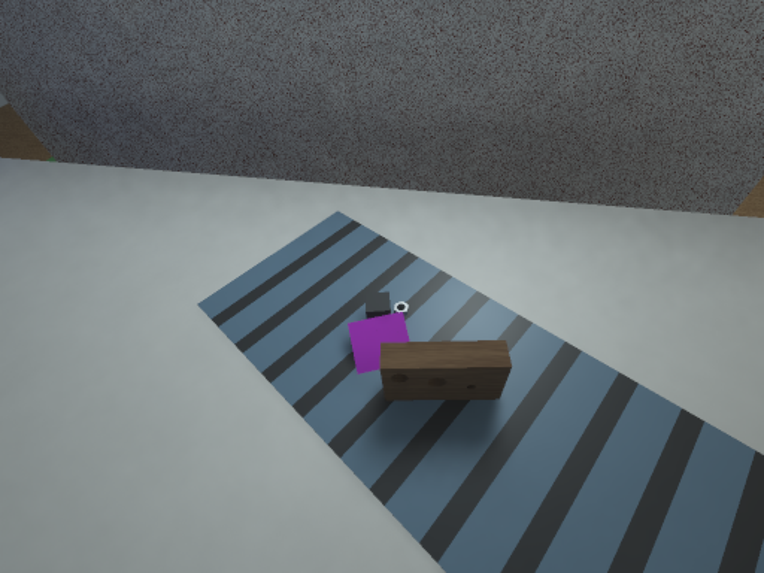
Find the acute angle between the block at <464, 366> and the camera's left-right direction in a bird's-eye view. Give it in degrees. 1°
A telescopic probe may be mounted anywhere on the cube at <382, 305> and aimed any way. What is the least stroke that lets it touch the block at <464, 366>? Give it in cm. 6.6 cm
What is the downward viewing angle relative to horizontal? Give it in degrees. 49°
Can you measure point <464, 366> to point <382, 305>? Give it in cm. 13.2 cm
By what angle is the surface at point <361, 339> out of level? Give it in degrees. 23°
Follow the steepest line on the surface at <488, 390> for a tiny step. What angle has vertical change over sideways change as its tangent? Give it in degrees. 90°
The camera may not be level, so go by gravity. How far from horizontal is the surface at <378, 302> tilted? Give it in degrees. 0°
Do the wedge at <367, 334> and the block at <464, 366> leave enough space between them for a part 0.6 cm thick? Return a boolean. true
